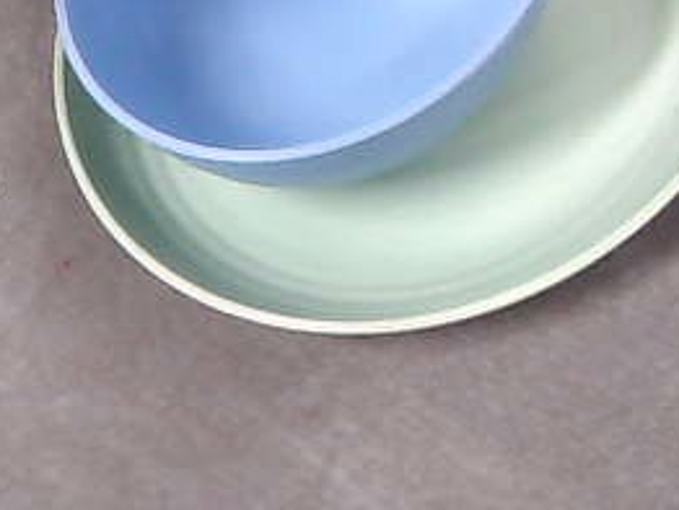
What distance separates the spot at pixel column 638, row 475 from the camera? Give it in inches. approx. 11.4 in
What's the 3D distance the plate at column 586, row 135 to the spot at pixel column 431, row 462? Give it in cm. approx. 9.7 cm
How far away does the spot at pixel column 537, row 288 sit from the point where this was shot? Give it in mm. approx. 301 mm
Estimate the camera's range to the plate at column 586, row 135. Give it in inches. approx. 12.7 in
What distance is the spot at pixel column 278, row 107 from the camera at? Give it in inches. approx. 13.7 in
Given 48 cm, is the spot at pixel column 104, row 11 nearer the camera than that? yes
